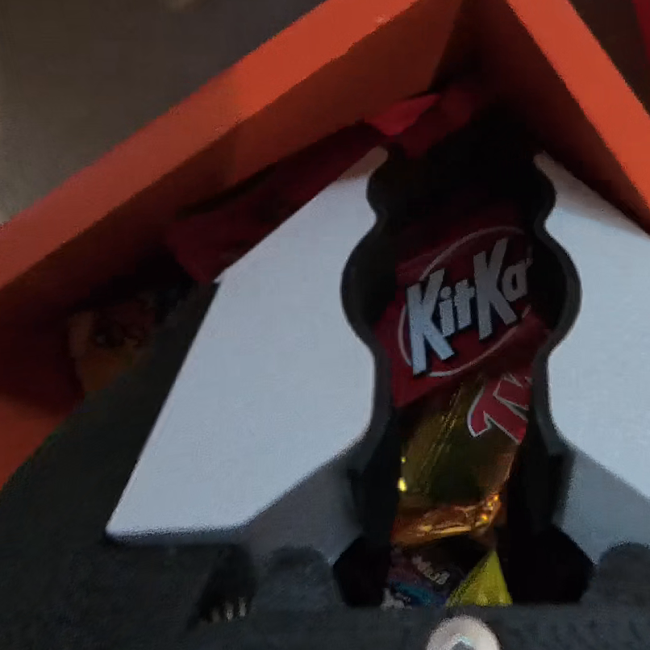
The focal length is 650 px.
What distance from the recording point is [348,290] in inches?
3.80

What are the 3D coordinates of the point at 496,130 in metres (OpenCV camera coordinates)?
(0.040, -0.046, 0.141)

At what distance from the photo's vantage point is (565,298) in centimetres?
9.2

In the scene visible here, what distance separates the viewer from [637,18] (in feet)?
0.55

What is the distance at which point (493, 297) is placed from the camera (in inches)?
5.33

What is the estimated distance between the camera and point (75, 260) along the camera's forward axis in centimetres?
12.5

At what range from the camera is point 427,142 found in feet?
0.47

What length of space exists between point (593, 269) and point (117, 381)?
0.212 ft

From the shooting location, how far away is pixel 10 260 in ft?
0.38

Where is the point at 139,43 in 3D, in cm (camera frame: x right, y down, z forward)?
(-5.5, -9.0, 20.8)

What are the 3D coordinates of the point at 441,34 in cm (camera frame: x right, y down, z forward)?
(2.2, -5.6, 11.5)

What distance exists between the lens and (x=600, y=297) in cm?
8.6

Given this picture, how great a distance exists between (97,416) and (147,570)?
0.072ft

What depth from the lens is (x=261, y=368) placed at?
87 millimetres
